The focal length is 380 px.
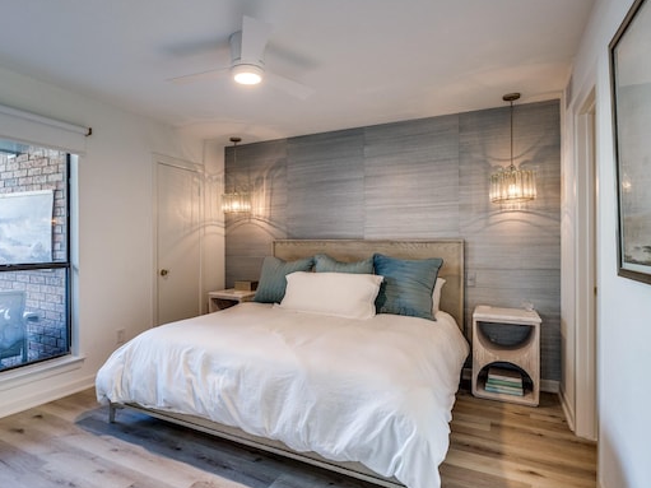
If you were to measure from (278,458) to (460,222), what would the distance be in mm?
2540

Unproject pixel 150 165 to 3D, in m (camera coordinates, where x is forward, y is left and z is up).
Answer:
(3.71, 1.76, 0.79)

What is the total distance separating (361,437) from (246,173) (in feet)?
11.6

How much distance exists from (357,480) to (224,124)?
130 inches

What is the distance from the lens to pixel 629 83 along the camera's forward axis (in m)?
1.44

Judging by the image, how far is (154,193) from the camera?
375 cm

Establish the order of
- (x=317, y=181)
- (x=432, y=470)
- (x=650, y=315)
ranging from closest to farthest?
1. (x=650, y=315)
2. (x=432, y=470)
3. (x=317, y=181)

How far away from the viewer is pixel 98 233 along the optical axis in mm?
3207

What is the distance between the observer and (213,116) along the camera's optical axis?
143 inches

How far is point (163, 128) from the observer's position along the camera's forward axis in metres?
3.86

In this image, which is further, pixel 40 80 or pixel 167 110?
pixel 167 110

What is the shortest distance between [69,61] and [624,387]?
11.6 feet

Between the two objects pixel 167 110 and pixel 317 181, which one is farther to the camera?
pixel 317 181

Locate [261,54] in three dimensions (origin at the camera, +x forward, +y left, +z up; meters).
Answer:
(2.12, 0.36, 1.07)

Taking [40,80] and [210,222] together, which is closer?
[40,80]

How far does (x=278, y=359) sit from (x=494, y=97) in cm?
277

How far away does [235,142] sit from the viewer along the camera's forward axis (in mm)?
4511

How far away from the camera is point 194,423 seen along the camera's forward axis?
225 centimetres

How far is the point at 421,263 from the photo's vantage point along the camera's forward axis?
3358mm

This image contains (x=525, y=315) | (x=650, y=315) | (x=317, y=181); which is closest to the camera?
(x=650, y=315)

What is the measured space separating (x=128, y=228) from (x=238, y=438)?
2.30m

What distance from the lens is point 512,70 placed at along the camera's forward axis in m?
2.82

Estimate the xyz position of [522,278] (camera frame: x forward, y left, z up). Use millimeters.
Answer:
(3436, -1685, -297)
